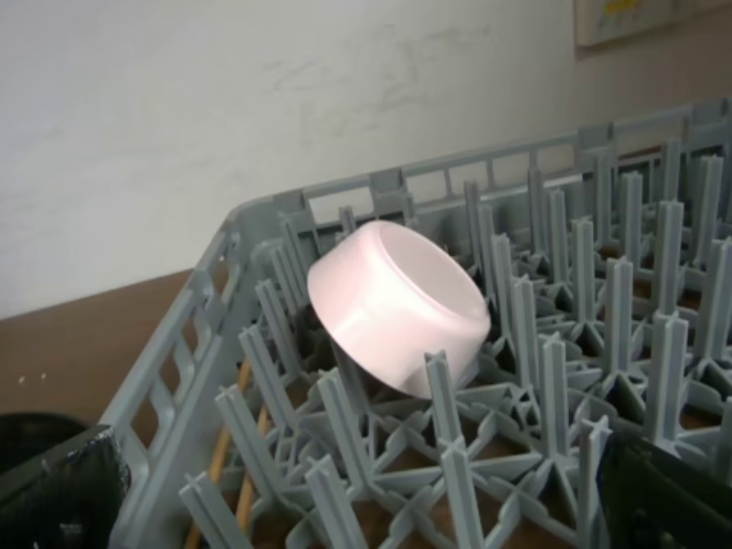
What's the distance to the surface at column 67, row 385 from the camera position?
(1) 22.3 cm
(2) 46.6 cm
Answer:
(2)
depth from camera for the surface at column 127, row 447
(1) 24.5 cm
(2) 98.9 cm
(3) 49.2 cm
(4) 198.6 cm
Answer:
(1)
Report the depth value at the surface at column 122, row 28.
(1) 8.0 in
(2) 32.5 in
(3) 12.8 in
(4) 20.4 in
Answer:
(4)
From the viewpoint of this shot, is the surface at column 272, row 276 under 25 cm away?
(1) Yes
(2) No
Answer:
(2)
